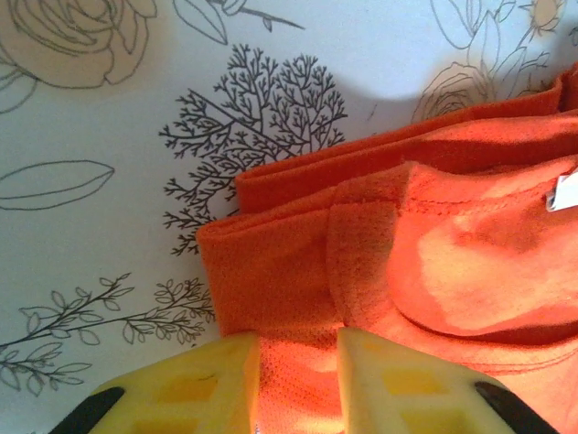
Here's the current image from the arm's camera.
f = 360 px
Operator: Tell me which of pixel [476, 222] and pixel [274, 86] is more distant from the lens.
Robot: pixel [476, 222]
Operator: Tell me if pixel [65, 222] is farther away than the t-shirt at [435, 262].
Robot: no
Operator: does pixel [61, 351] sit further than 30 mm away from the lens
Robot: yes
Operator: How far into the scene is pixel [321, 253], counting from the camera? Use millimetres.
Robot: 84 mm
Operator: Checking: how far is pixel [313, 185] from my camera right now? Use millimetres.
Robot: 88 mm
Operator: Distance from pixel [320, 318] to the t-shirt at [435, 262]? Use millimetres.
Robot: 41 mm
Operator: What's the distance between pixel [65, 222] and pixel [313, 185]? Use millimetres.
Robot: 54 mm
Operator: Would pixel [320, 318] be more than 60 mm from the camera in this shot?
Robot: yes
